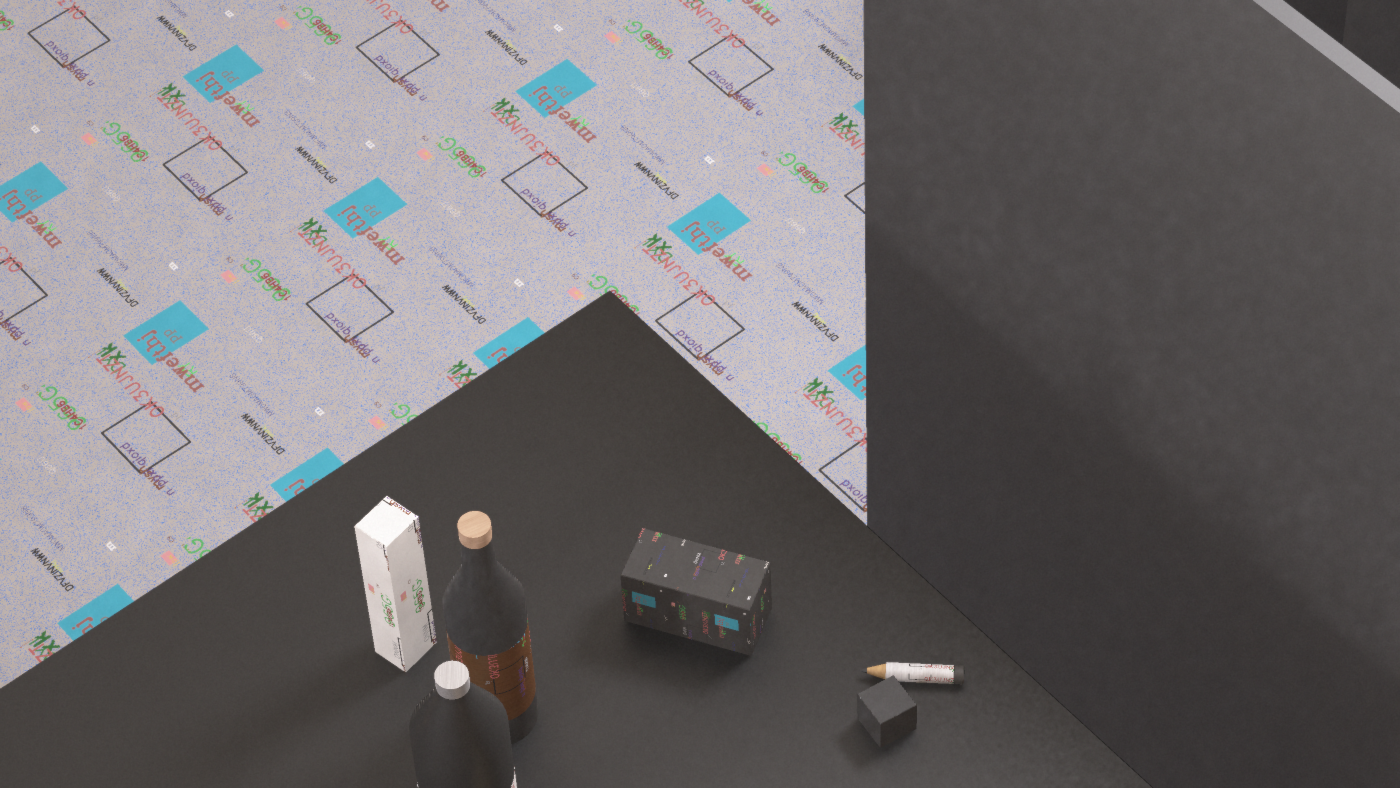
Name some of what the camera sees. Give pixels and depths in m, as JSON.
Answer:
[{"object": "marker", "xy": [919, 672], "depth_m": 3.977}, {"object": "cube", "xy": [886, 711], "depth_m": 3.921}]

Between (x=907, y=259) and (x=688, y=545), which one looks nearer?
(x=688, y=545)

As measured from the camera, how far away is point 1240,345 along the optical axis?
4.08m

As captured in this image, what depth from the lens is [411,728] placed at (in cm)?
369.2

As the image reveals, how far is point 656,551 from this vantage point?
13.134ft

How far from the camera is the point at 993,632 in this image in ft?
16.06

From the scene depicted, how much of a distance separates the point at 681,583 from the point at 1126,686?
87.8 cm

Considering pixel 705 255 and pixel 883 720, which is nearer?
pixel 883 720

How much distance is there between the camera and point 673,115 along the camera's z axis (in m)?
5.55

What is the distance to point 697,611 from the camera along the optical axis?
3.99 m

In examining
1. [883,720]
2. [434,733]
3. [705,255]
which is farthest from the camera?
[705,255]

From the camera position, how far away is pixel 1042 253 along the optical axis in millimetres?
4298

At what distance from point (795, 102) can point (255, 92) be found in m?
0.72

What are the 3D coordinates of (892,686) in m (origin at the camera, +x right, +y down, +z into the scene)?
(0.181, 0.275, 3.939)

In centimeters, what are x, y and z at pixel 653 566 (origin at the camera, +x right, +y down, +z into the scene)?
(-4.4, 16.5, 399.2)

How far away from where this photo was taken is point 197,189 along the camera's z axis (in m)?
5.50

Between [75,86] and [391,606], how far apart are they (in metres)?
1.87

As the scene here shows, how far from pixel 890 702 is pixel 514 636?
0.37 metres
